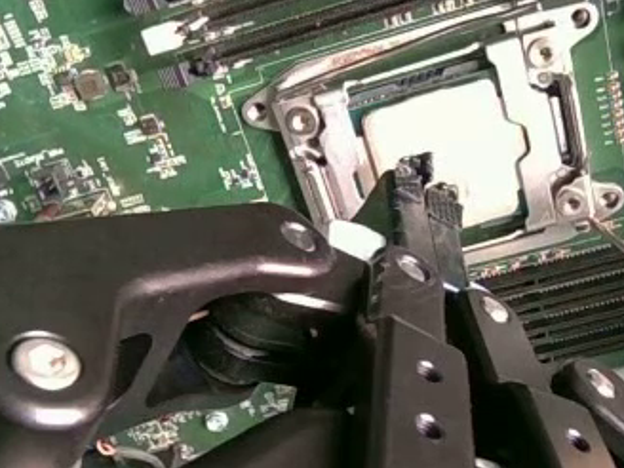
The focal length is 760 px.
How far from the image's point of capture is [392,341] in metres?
0.098

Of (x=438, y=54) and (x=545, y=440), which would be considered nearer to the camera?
(x=545, y=440)

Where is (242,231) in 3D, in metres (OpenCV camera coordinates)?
(-0.010, 0.000, 0.109)

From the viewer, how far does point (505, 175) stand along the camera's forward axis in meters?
0.218

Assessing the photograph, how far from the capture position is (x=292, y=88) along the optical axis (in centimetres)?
21.6

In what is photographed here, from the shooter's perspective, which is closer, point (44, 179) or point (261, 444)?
point (261, 444)

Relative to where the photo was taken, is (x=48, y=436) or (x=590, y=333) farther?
(x=590, y=333)

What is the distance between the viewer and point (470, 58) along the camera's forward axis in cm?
20.8

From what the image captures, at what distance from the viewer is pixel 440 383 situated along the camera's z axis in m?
0.093

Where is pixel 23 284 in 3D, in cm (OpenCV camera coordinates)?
(-3.0, 0.5, 8.1)

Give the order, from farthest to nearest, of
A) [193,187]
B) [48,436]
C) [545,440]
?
[193,187]
[545,440]
[48,436]

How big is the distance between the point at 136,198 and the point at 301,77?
65mm

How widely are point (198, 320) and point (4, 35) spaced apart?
5.72 inches

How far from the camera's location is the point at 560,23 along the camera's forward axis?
8.05 inches

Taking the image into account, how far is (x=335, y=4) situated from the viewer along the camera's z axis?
0.670 ft

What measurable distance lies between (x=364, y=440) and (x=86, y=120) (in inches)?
6.74

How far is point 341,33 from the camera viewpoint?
0.686 ft

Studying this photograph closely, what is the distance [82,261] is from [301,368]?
0.132 ft

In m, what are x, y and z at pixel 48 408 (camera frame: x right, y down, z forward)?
(-0.024, 0.016, 0.068)

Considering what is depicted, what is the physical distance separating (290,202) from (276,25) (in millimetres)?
54

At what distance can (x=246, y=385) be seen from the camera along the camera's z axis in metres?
0.115

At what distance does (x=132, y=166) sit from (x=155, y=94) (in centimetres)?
2.4

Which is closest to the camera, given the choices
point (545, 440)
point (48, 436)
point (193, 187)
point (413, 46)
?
point (48, 436)
